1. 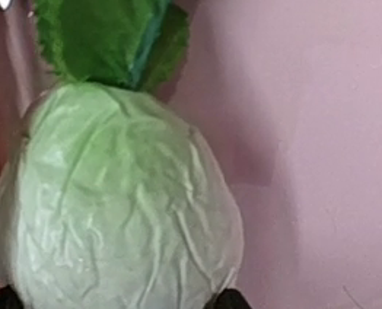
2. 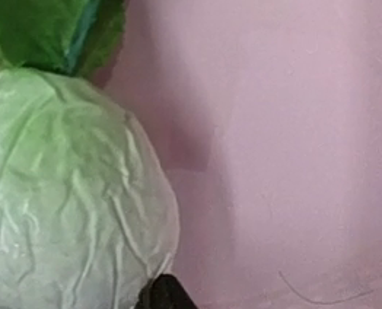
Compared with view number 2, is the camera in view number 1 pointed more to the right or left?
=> left
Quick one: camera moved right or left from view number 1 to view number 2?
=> right
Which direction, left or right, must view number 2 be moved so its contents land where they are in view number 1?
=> right
